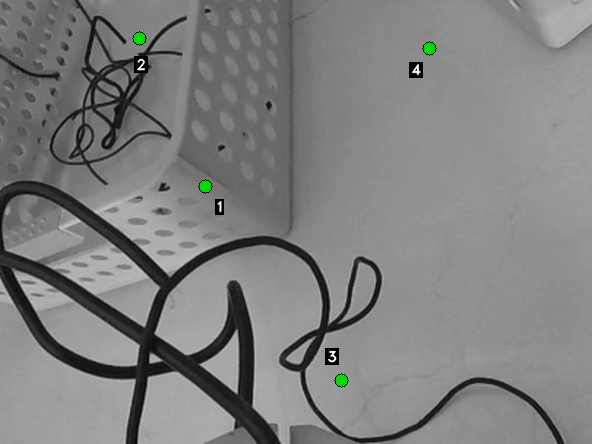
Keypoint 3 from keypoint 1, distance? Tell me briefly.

The vector from keypoint 3 to keypoint 1 has a length of 90mm.

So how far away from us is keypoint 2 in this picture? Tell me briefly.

Keypoint 2 appears at a camera distance of 412mm.

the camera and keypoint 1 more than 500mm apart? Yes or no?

No.

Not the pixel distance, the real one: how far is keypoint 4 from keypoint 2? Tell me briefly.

Keypoint 2 lies at a distance from keypoint 4 of about 234mm.

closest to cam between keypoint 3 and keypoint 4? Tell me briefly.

Comparing how far keypoint 3 and keypoint 4 are from the camera, the nearer is keypoint 3.

